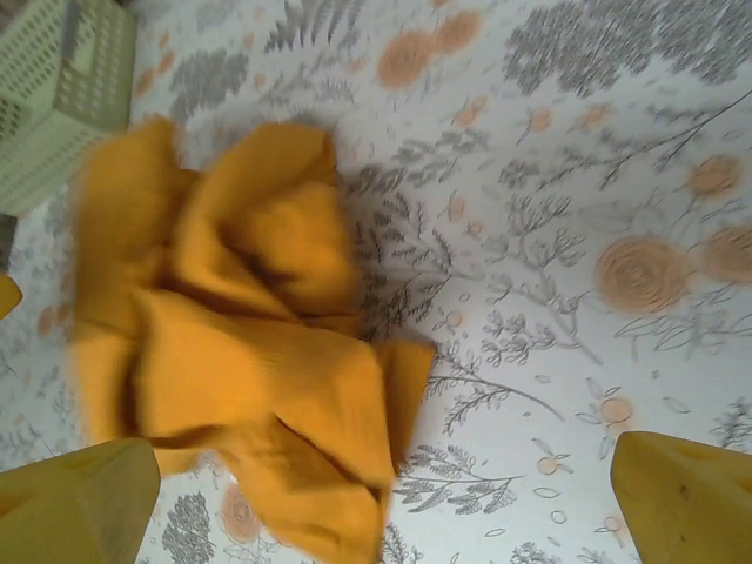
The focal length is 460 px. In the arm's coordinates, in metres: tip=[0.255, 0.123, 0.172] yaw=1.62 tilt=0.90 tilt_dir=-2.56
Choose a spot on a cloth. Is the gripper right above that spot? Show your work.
Cloth: at (215, 341)
Going straight down, the gripper lands at: (558, 434)
Error right in the image ≈ -0.119 m
Error up in the image ≈ 0.043 m
Image right, in the arm's axes = (cos(yaw), sin(yaw)) = (cos(1.62), sin(1.62)) = (-0.049, 0.999)
Image up, in the arm's axes = (-sin(yaw), cos(yaw)) = (-0.999, -0.049)
Move = error right * image right + error up * image up = -0.119 * (-0.049, 0.999) + 0.043 * (-0.999, -0.049) = (-0.037, -0.121) m
New position = tip + move = (0.255, 0.123) + (-0.037, -0.121) = (0.218, 0.002) m
Length of the move = sqrt((-0.037)^2 + (-0.121)^2) = 0.127 m
Lined up (within 0.02 m)? 0.127 >= 0.02, so no
